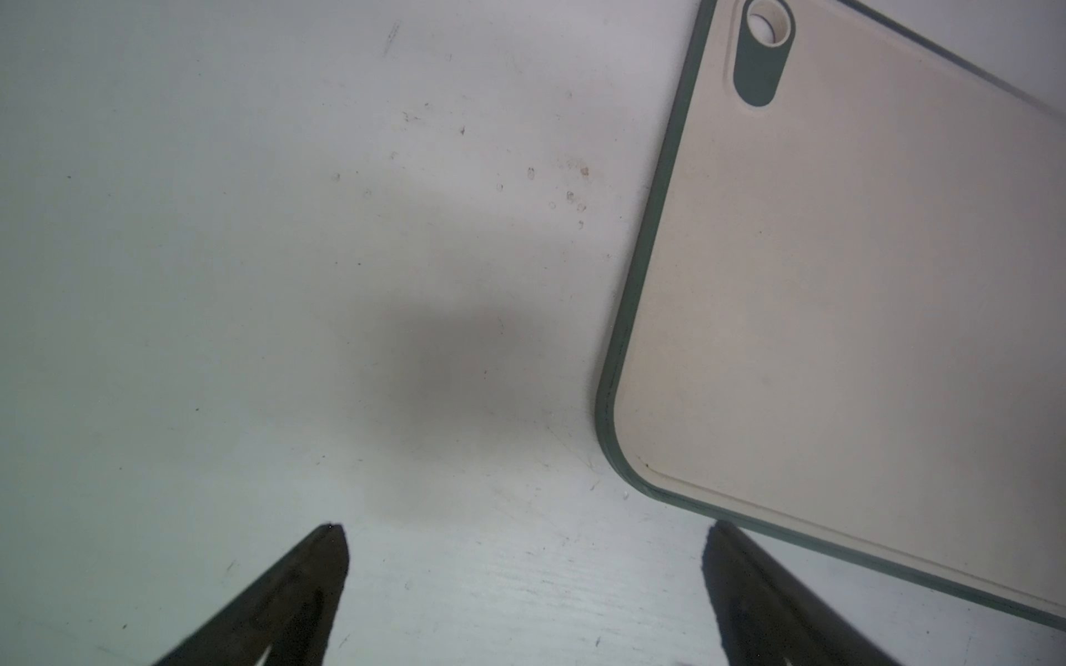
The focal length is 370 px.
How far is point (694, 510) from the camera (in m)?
0.172
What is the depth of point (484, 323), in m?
0.170
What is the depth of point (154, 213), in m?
0.153
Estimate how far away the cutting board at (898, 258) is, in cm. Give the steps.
Actual size ≈ 28.5 cm
Opposite edges: (820, 549), (953, 56)
Apparent size = √((953 − 820)² + (549 − 56)²) = 511 px
Depth = focal length × actual size ÷ apparent size = 370 × 28.5 ÷ 511 = 20.6 cm
